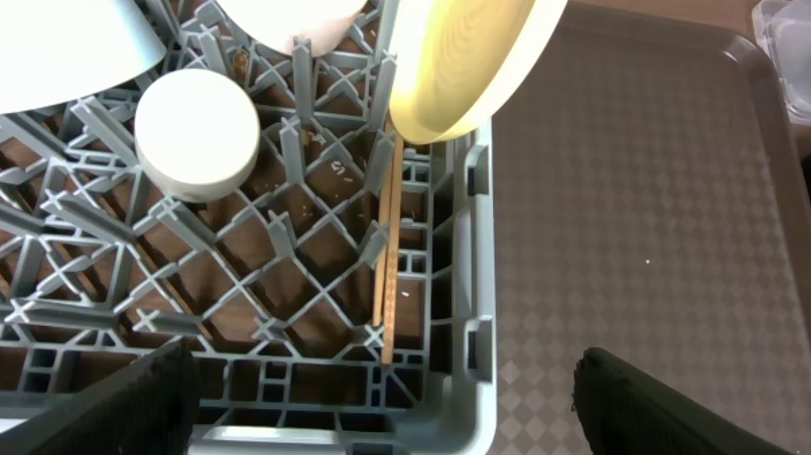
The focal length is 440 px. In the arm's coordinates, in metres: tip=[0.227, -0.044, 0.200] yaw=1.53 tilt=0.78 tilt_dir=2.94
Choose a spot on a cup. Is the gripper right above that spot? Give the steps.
Cup: at (196, 131)
Spot straight below the gripper: (336, 359)
Gap right in the picture: about -0.078 m
Gap up in the picture: about 0.106 m
Picture right, in the arm's axes = (cos(yaw), sin(yaw)) = (cos(1.53), sin(1.53)) = (0.041, 0.999)
Picture up, in the arm's axes = (-sin(yaw), cos(yaw)) = (-0.999, 0.041)
Move = gap right * picture right + gap up * picture up = -0.078 * (0.041, 0.999) + 0.106 * (-0.999, 0.041) = (-0.109, -0.074) m
Goal = tip + move = (0.227, -0.044) + (-0.109, -0.074) = (0.118, -0.118) m
Length of the move = sqrt((-0.109)^2 + (-0.074)^2) = 0.132 m
Lined up (within 0.02 m)? 0.132 >= 0.02, so no
